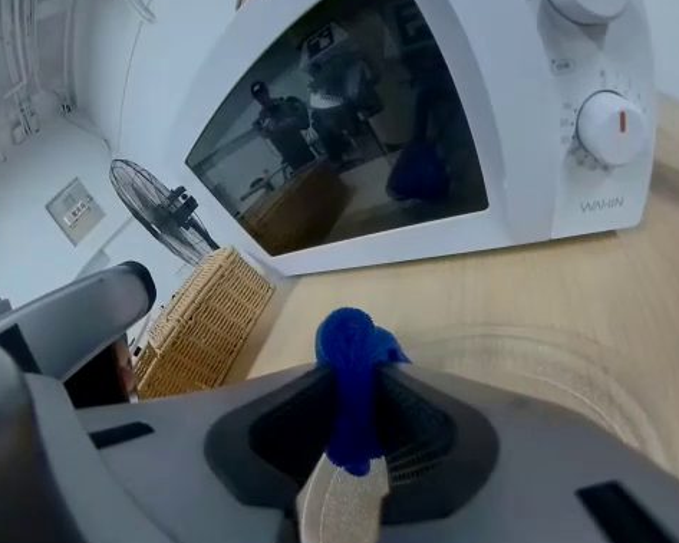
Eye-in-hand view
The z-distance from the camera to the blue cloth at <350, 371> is 10.3 cm.
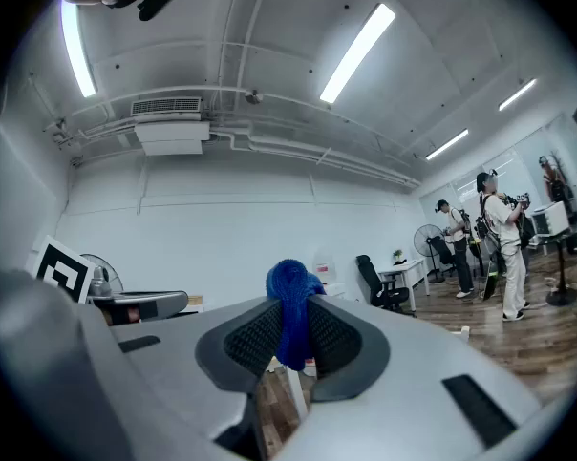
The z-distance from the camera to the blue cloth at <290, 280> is 10.6 cm.
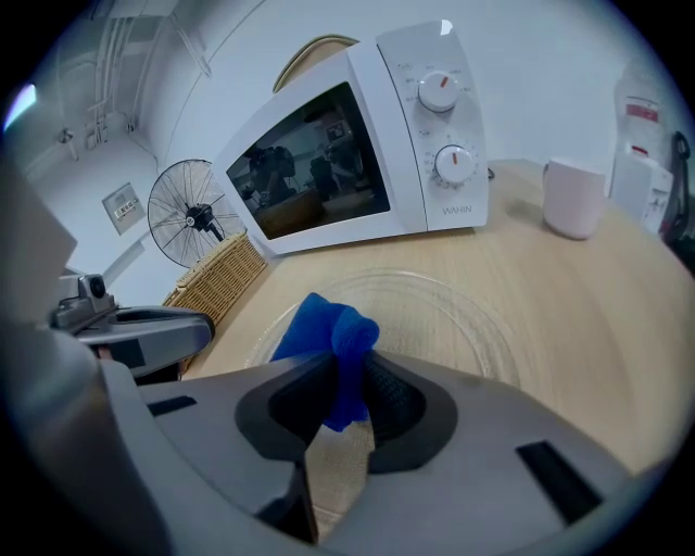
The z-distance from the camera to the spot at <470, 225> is 18.2 cm.
